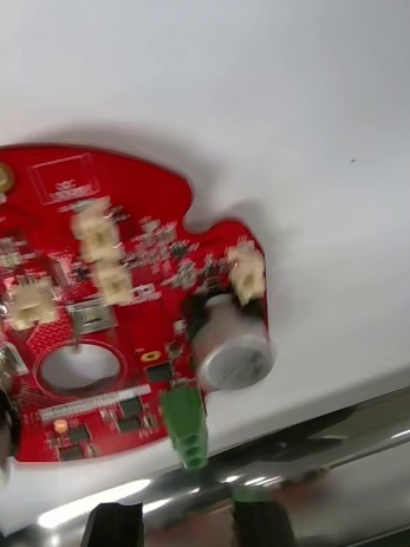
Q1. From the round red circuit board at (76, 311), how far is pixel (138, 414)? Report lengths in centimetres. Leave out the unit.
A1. 3.9

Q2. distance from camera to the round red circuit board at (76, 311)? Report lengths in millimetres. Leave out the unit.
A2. 94

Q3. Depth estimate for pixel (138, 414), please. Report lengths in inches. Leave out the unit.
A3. 4.7

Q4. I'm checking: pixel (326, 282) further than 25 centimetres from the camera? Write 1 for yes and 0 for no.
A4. 0

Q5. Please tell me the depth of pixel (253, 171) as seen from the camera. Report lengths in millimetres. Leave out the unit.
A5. 98

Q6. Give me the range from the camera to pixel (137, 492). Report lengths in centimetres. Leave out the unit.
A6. 13.9

